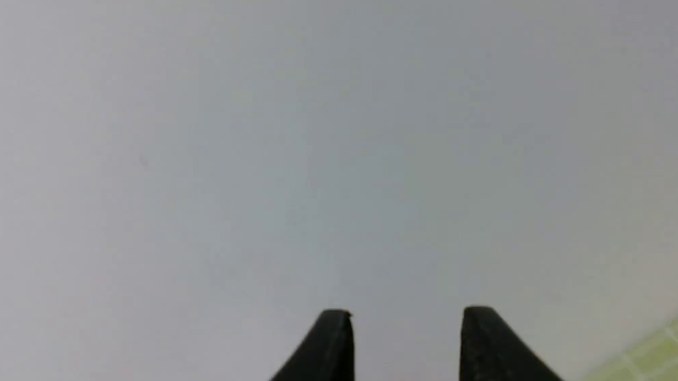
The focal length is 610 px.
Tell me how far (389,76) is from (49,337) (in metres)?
0.386

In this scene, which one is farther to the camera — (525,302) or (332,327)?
(525,302)

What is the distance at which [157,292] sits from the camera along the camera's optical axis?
1.991 feet

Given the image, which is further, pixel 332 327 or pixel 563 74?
pixel 563 74

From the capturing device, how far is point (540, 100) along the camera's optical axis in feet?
1.791

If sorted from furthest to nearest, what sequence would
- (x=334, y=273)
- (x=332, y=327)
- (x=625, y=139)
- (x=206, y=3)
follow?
(x=334, y=273), (x=625, y=139), (x=206, y=3), (x=332, y=327)

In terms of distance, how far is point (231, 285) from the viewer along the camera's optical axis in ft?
2.015

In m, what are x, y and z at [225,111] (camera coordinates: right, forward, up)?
(-0.091, 0.509, 0.064)

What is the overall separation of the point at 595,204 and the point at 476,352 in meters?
0.510

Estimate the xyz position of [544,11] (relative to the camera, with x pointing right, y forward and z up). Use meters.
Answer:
(0.180, 0.529, 0.157)

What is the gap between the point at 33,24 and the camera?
1.713 ft

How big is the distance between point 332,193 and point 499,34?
21.1 centimetres

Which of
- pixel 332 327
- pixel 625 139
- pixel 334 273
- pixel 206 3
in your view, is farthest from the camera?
pixel 334 273

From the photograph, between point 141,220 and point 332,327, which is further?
point 141,220

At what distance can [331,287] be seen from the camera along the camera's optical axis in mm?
605

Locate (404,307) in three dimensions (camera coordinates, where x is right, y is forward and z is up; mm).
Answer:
(65, 600, -115)

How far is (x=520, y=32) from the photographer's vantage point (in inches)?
21.05

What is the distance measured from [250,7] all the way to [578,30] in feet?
0.928

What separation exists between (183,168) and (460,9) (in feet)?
0.897

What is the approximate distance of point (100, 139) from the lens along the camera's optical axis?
0.535 m

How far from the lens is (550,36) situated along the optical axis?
0.533 metres

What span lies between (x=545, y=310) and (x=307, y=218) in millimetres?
247

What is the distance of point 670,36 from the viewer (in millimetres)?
523
